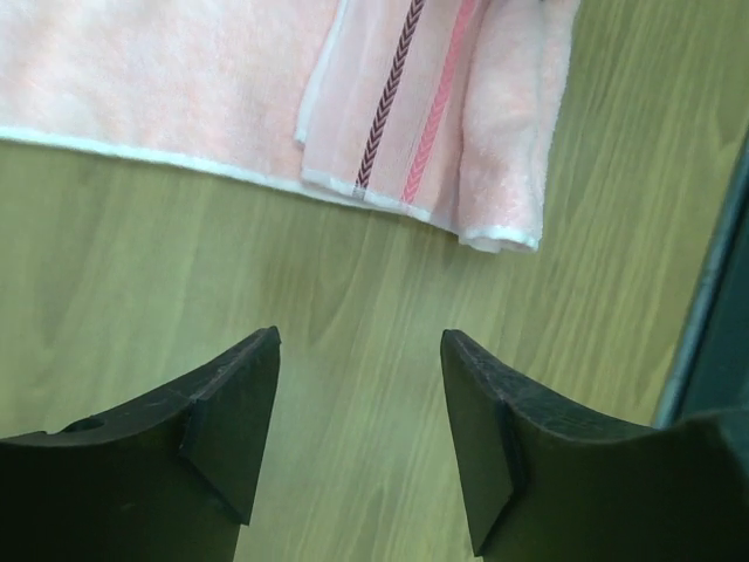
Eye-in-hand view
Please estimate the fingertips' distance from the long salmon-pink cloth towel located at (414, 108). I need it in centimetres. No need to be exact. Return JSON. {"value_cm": 17}
